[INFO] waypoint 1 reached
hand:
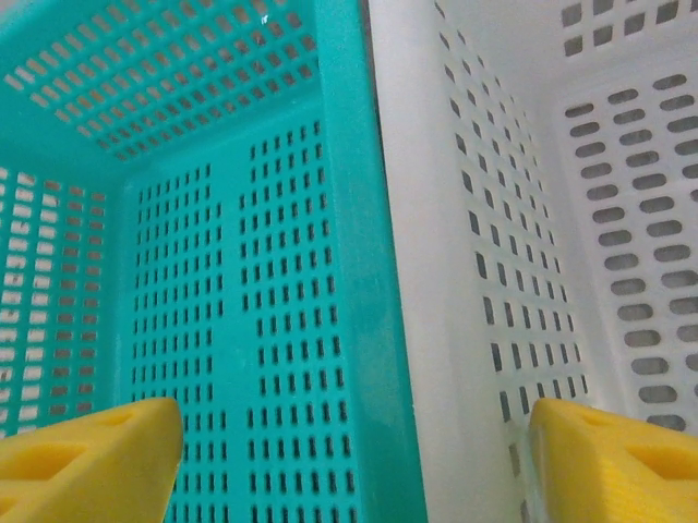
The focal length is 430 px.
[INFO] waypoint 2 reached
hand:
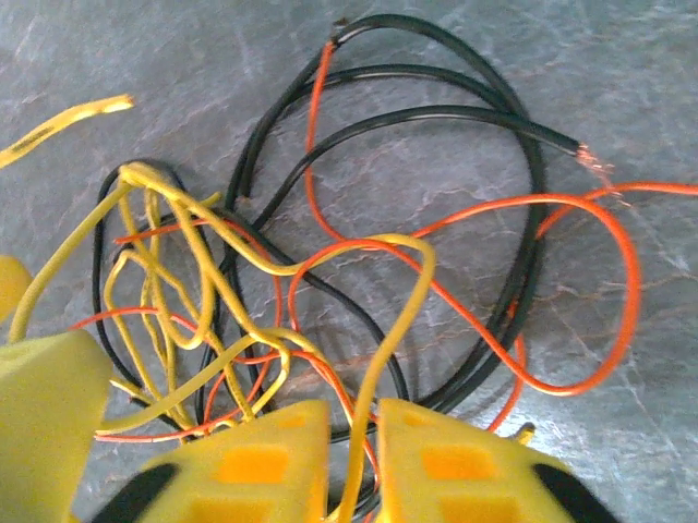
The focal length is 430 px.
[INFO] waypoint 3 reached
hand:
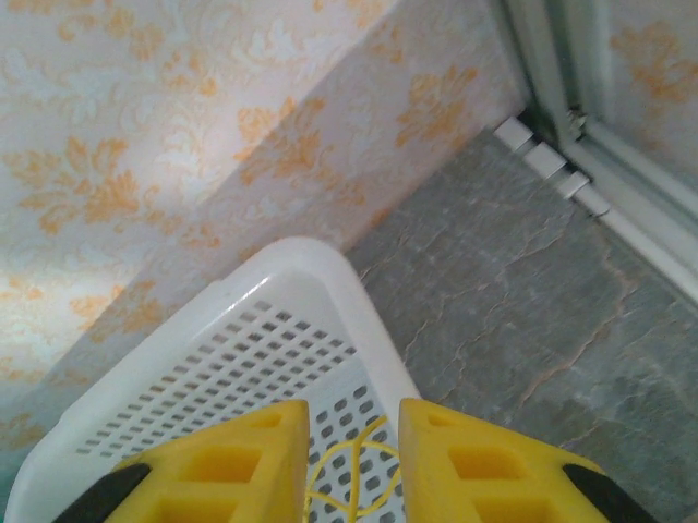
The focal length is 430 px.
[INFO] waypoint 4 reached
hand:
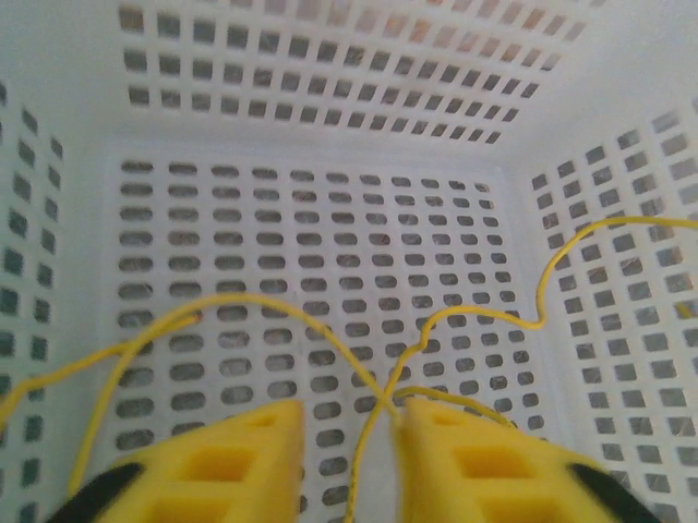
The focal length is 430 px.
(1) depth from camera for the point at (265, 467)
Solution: 0.063 metres
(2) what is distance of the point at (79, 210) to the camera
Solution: 0.139 metres
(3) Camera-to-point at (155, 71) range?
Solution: 0.142 metres
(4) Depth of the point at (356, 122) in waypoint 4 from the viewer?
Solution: 0.181 metres
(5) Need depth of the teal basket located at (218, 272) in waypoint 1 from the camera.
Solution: 0.251 metres
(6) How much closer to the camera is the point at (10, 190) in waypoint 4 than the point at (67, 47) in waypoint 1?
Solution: 0.113 metres
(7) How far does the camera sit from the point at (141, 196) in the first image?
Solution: 0.300 metres
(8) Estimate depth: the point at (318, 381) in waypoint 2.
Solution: 0.151 metres
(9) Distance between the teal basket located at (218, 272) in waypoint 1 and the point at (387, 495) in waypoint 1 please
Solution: 0.194 metres
